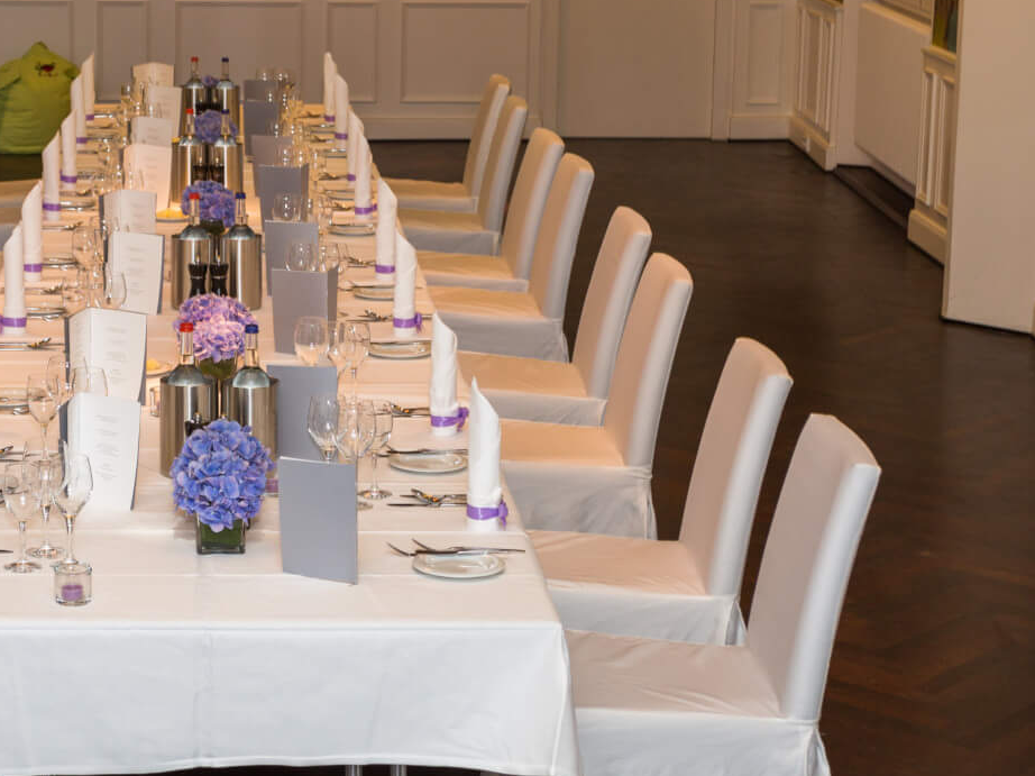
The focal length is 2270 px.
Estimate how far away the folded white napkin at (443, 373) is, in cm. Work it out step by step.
Opposite edges: (440, 316), (446, 433)
True size ≈ 21.5 cm
Apparent size = √((446 - 440)² + (433 - 316)²) = 117 px
Distance = focal length × true size / apparent size = 2270 × 21.5 / 117 = 417.1 cm
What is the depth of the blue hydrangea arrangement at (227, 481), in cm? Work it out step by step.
Opposite edges: (222, 419), (221, 530)
True size ≈ 16.6 cm
Apparent size = √((222 - 221)² + (530 - 419)²) = 111 px
Distance = focal length × true size / apparent size = 2270 × 16.6 / 111 = 339.5 cm
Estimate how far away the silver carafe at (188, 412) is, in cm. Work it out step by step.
Opposite edges: (164, 374), (167, 476)
True size ≈ 17.2 cm
Apparent size = √((167 - 164)² + (476 - 374)²) = 102 px
Distance = focal length × true size / apparent size = 2270 × 17.2 / 102 = 382.8 cm
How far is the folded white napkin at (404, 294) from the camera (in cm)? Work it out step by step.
Opposite edges: (402, 235), (407, 341)
True size ≈ 24.0 cm
Apparent size = √((407 - 402)² + (341 - 235)²) = 106 px
Distance = focal length × true size / apparent size = 2270 × 24.0 / 106 = 514.0 cm
